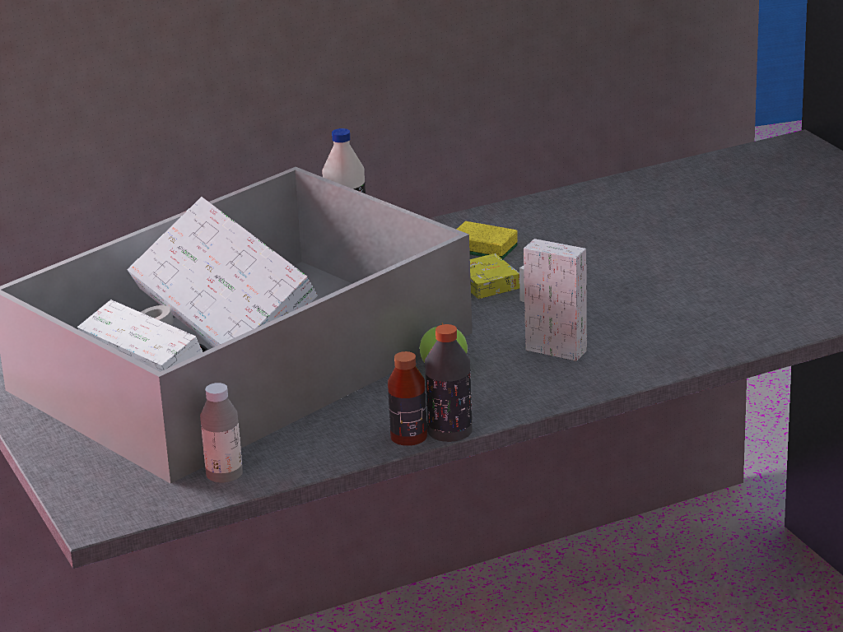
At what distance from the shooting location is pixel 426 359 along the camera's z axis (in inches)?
120.88

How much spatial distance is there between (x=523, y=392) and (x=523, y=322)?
22.4cm

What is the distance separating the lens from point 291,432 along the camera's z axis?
314.0cm

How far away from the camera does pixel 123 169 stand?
370.6cm

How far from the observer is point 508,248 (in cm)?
363.2

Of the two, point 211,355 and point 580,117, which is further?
point 580,117

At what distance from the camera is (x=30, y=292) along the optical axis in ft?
10.663

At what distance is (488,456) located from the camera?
4.306m

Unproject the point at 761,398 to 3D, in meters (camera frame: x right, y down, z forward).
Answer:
(0.776, 0.189, 4.956)

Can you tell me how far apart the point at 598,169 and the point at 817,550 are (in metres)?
0.915

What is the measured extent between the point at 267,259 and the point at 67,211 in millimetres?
589

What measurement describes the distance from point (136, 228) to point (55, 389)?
2.116ft

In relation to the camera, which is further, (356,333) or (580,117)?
(580,117)

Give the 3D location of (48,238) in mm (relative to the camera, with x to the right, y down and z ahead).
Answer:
(-635, -132, 3697)

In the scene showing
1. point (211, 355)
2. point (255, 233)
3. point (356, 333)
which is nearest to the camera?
point (211, 355)

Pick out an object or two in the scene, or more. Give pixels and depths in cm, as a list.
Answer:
- box (555, 299): 326.7 cm

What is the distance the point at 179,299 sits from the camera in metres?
3.246

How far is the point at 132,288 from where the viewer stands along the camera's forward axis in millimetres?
3392
